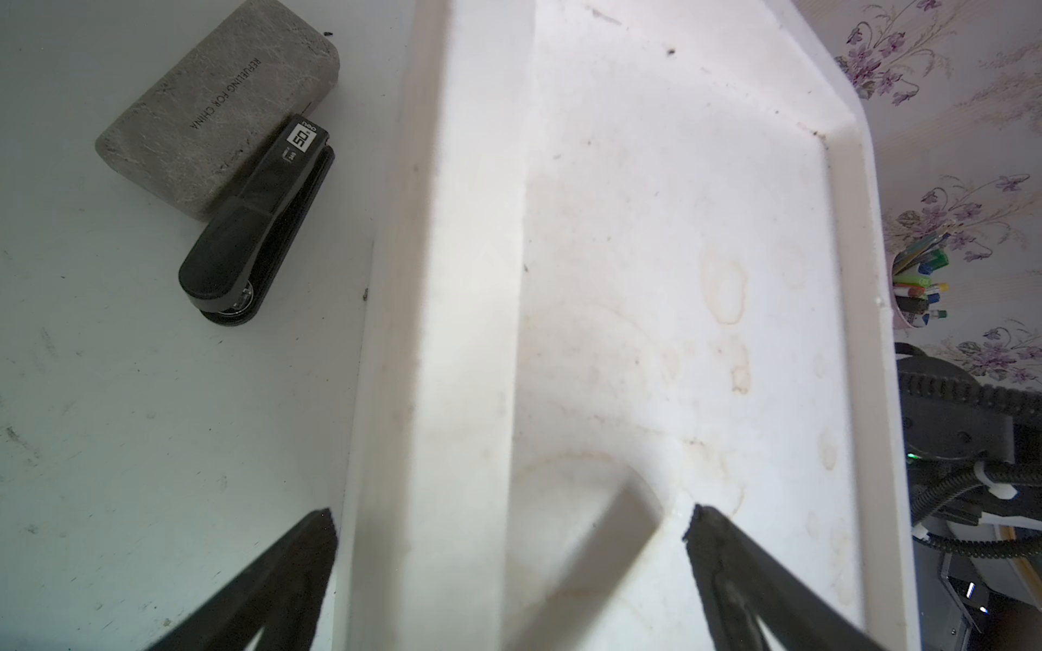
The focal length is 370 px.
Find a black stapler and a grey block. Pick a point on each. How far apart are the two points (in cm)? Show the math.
Black stapler: at (233, 261), depth ≈ 22.4 cm
Grey block: at (186, 143), depth ≈ 24.1 cm
Offset across the image ≈ 8.8 cm
Depth offset = 24.1 − 22.4 = 1.7 cm
Straight-line distance = √(offset across the image² + depth offset²) = √(8.8² + 1.7²) = 9.0 cm
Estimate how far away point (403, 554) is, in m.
0.066
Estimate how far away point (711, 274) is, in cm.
12.7
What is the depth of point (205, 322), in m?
0.261
